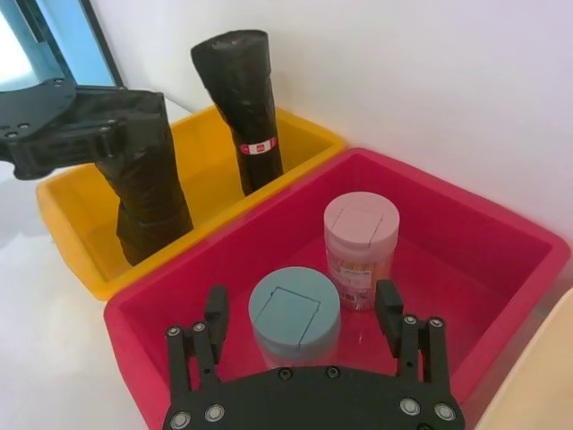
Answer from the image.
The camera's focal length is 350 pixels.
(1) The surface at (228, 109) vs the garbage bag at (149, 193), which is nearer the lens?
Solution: The garbage bag at (149, 193) is closest.
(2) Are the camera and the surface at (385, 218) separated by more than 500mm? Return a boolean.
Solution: False
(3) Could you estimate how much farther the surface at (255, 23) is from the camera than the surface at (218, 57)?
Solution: Estimated 87mm.
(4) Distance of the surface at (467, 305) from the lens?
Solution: 263mm.
